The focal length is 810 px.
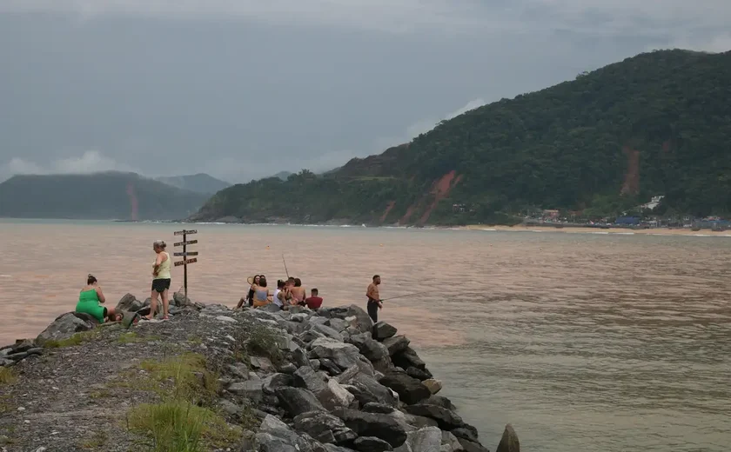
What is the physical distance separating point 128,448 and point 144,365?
3857 millimetres

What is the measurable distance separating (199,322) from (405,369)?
4891 millimetres

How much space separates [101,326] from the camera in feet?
54.1

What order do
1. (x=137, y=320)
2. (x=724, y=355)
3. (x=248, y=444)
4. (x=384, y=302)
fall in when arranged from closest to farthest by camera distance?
(x=248, y=444) < (x=137, y=320) < (x=724, y=355) < (x=384, y=302)

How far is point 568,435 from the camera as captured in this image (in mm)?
14125

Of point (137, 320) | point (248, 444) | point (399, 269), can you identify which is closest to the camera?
point (248, 444)

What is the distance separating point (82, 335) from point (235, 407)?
18.5 feet

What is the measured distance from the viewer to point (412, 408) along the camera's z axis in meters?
13.8

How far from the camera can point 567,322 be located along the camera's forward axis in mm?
28359

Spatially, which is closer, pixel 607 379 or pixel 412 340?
pixel 607 379

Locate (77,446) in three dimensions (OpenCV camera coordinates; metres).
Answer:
(-2.67, 2.05, 7.53)

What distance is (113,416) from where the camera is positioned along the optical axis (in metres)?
8.59

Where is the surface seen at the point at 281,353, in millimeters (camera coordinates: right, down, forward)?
(-1453, 2206, 14055)

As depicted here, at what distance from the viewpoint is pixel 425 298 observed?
36938mm

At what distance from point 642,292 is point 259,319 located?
92.4ft

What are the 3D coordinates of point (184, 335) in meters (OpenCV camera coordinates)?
(-3.15, 1.92, 14.18)

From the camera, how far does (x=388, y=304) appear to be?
34125 millimetres

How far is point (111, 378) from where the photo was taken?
10516mm

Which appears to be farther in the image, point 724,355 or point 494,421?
point 724,355

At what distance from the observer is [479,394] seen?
56.5 feet

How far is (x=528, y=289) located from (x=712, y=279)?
1434cm

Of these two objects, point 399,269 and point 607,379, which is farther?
point 399,269

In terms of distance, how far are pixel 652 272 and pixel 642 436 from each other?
145 feet
